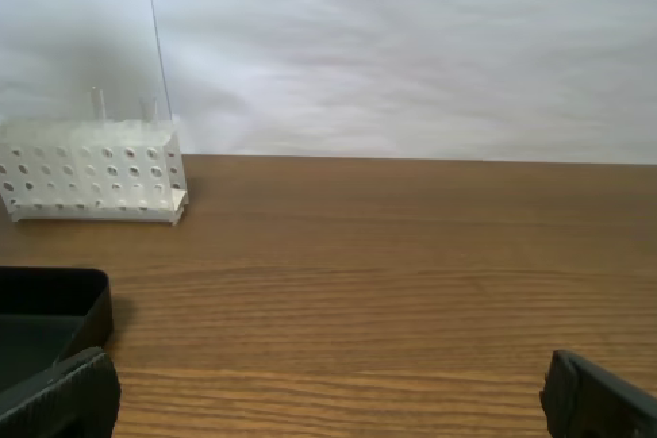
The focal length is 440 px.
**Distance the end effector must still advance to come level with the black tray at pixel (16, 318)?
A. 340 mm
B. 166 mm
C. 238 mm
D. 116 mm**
B

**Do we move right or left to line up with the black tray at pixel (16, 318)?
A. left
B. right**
A

